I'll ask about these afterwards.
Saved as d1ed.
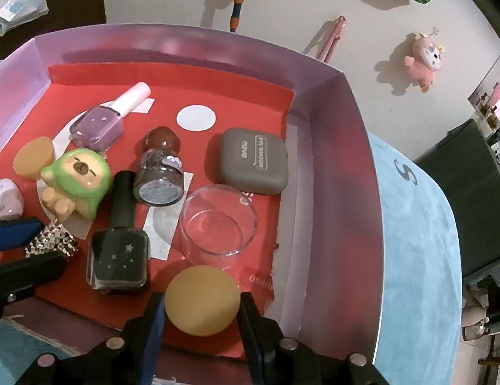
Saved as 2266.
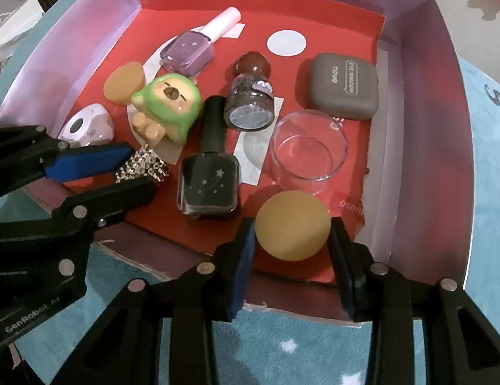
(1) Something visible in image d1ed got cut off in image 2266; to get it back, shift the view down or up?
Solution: up
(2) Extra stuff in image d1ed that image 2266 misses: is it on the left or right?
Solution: right
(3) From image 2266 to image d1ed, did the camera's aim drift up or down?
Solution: up
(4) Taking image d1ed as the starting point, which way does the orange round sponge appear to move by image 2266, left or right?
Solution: right
